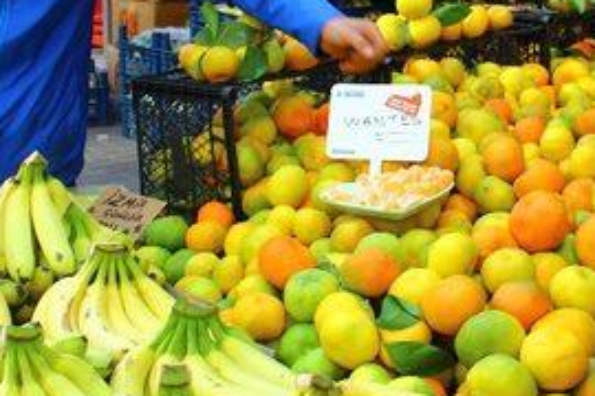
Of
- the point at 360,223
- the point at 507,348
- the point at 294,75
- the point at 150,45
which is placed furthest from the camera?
the point at 150,45

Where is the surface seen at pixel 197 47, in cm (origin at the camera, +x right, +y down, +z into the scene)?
(-29, -43, 331)

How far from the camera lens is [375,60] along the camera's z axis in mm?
3261

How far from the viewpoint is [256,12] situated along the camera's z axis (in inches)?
132

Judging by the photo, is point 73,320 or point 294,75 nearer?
point 73,320

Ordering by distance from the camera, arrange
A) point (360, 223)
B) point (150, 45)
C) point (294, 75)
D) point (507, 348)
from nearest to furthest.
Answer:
1. point (507, 348)
2. point (360, 223)
3. point (294, 75)
4. point (150, 45)

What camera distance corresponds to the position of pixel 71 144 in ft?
12.0

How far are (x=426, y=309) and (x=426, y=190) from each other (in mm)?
511

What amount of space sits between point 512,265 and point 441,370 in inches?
12.5

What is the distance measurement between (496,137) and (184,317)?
1.30 meters

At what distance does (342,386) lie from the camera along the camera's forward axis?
212cm

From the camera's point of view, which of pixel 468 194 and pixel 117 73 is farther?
pixel 117 73

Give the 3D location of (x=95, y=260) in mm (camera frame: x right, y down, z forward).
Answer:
(-417, 128, 2457)

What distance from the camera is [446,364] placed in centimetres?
230

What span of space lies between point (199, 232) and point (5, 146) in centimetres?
81

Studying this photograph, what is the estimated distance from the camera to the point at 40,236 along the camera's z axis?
2747mm

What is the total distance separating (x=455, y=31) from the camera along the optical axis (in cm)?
389

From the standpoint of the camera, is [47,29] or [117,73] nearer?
[47,29]

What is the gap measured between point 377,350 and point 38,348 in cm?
70

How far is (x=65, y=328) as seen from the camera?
2354 millimetres

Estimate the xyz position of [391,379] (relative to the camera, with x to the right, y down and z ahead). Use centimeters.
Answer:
(19, 36, 229)

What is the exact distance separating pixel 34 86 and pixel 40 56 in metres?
0.10

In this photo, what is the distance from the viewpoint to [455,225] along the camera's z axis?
281 centimetres
